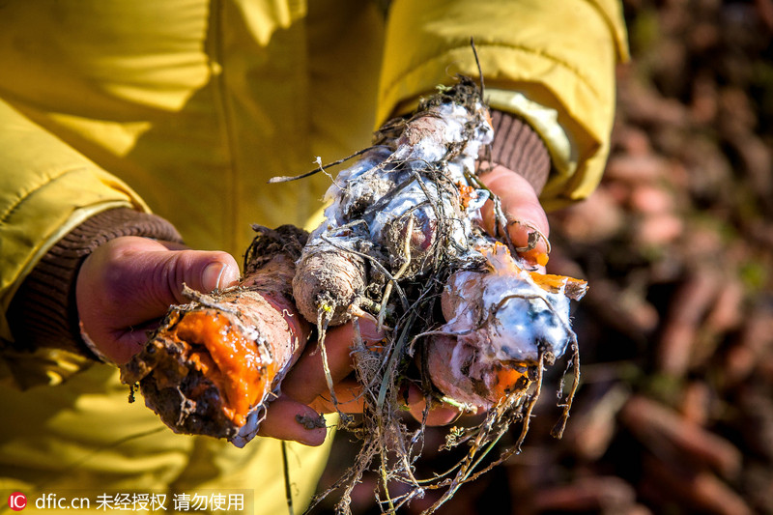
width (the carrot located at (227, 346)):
5.0cm
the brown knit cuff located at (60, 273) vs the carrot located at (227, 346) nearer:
the carrot
